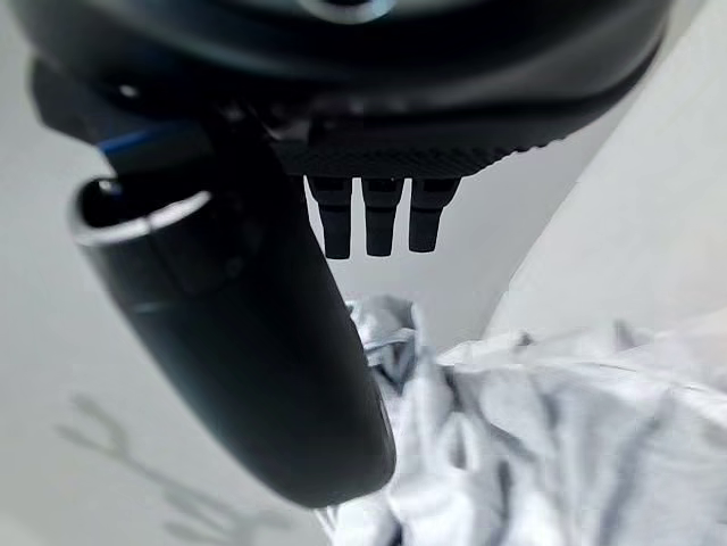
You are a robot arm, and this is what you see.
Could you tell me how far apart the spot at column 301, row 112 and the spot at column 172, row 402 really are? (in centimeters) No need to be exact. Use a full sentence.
Measured in 3D, the distance from the spot at column 301, row 112 to the spot at column 172, row 402 is 64 cm.
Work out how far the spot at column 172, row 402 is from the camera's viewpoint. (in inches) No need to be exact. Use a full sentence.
Looking through the camera, the spot at column 172, row 402 is about 22 in away.
